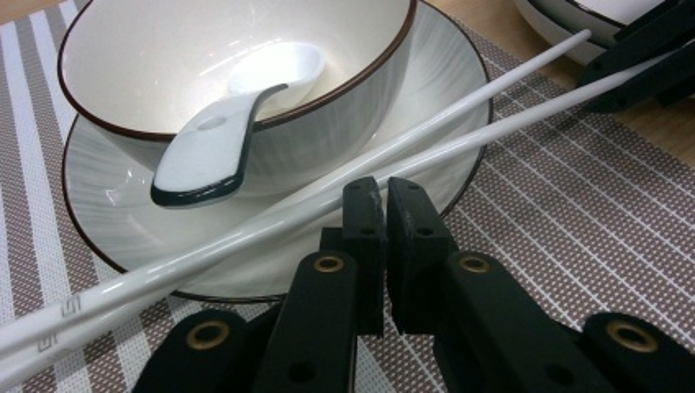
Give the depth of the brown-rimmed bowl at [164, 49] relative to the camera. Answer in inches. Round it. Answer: 6 in.
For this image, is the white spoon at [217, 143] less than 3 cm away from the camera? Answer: No.
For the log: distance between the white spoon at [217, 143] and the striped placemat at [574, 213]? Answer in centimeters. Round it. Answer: 14 cm.
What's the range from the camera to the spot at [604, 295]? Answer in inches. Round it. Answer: 5 in.
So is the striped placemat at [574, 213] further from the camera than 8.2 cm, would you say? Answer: Yes.
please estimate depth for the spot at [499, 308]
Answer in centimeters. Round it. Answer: 6 cm.
